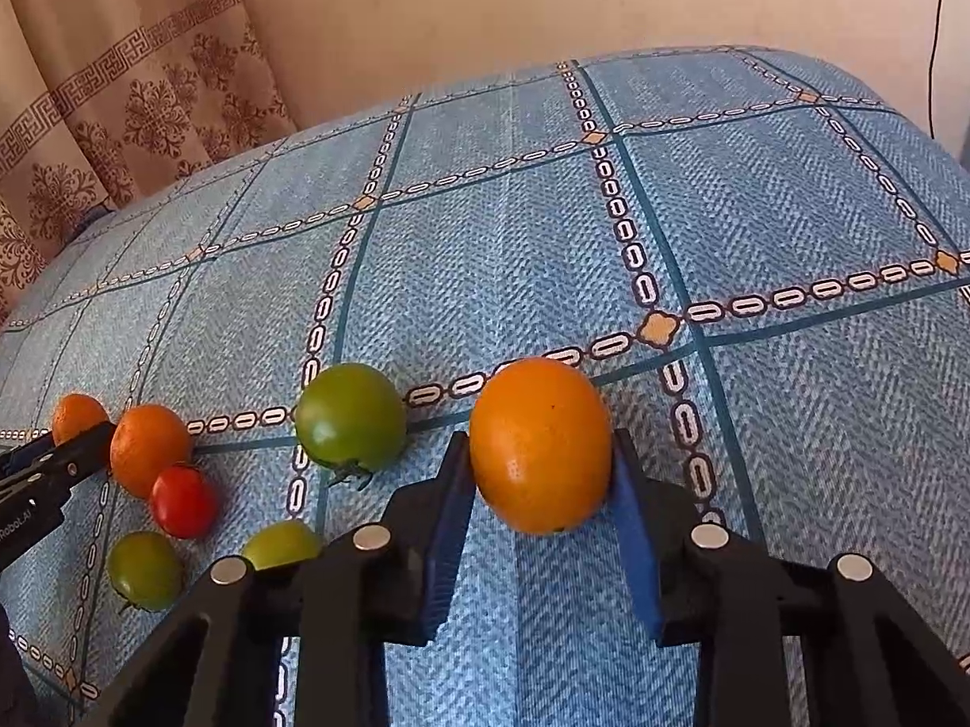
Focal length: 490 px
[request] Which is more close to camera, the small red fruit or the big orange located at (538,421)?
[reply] the big orange
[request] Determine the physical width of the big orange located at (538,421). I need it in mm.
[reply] ~32 mm
